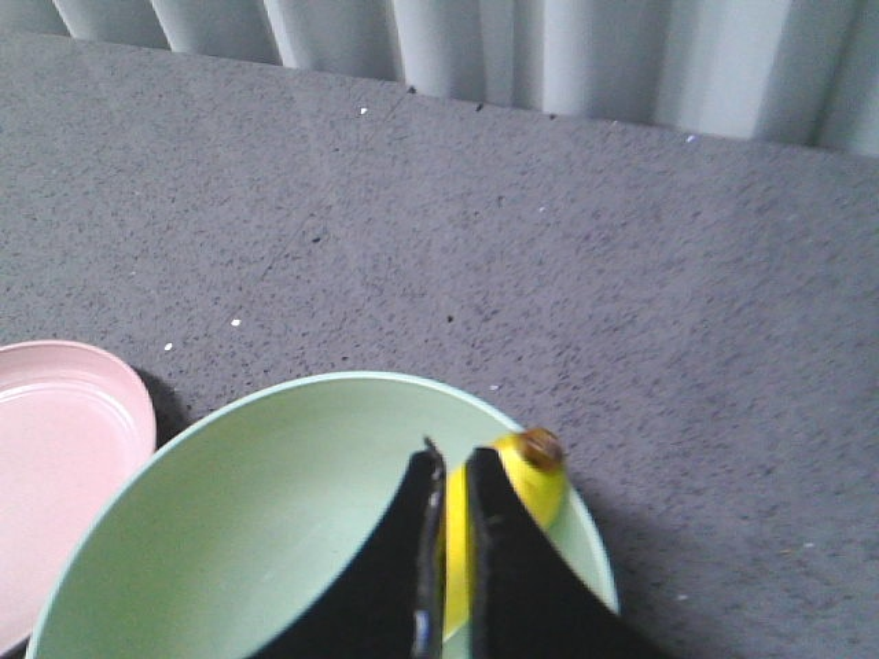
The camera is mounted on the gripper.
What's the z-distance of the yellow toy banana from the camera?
~22.5 cm
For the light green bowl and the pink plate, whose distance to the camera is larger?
The pink plate
